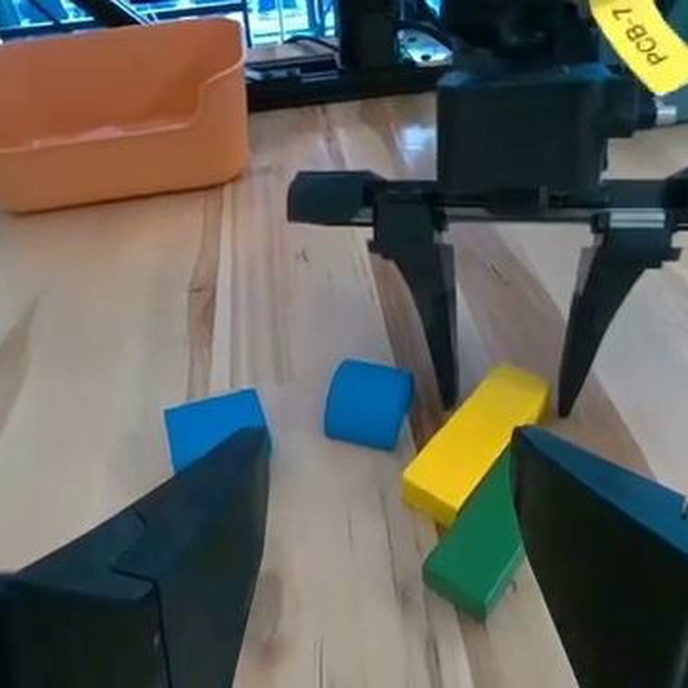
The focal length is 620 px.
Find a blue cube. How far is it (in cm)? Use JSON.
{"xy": [201, 421], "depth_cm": 24.6}
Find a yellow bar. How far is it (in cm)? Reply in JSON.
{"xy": [448, 469], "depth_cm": 22.9}
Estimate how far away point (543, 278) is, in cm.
33.4
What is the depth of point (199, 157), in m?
0.42
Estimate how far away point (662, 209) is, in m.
0.22
